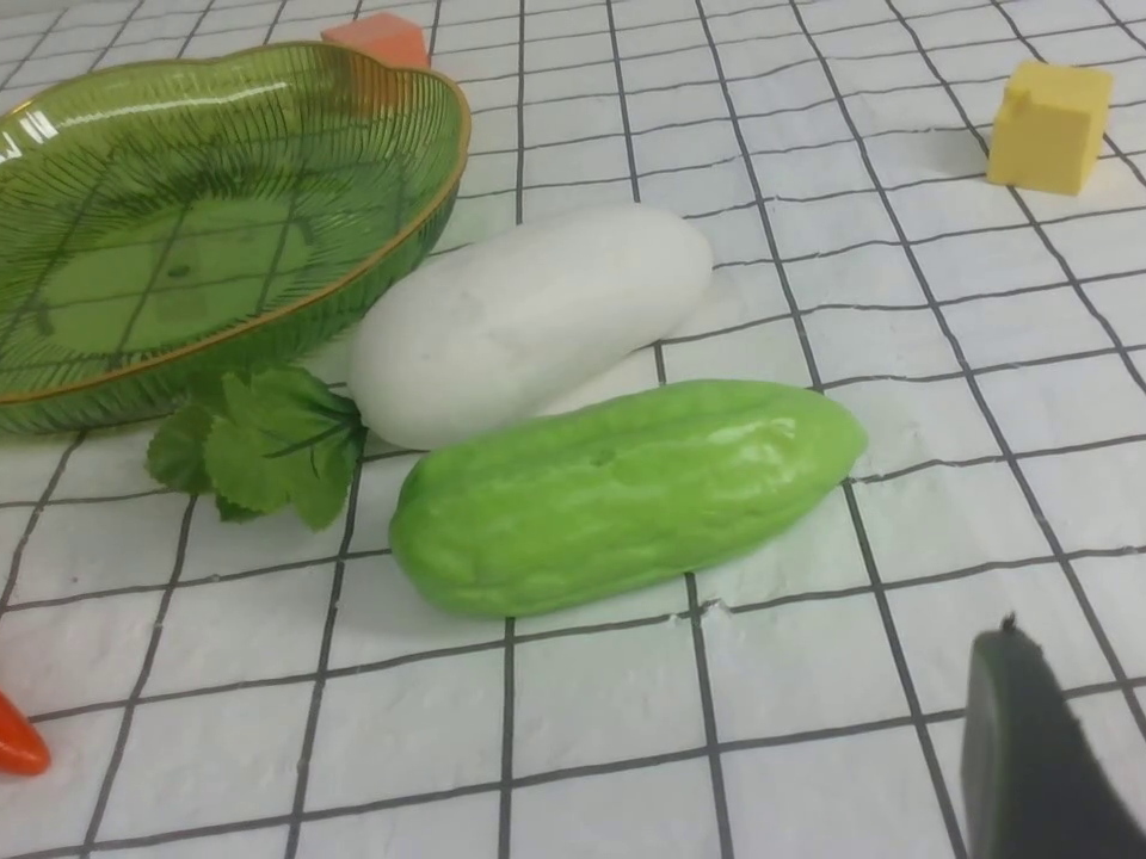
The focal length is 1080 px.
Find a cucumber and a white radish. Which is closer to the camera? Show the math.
Cucumber: pixel (633, 489), depth ≈ 26.1 cm
White radish: pixel (525, 315), depth ≈ 31.7 cm
Comparison: 26.1 < 31.7
Closer to the camera: cucumber
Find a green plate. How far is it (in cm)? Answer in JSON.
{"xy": [154, 239], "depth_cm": 44.8}
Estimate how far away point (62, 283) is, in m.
0.429
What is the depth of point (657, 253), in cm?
34.5
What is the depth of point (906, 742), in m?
0.248
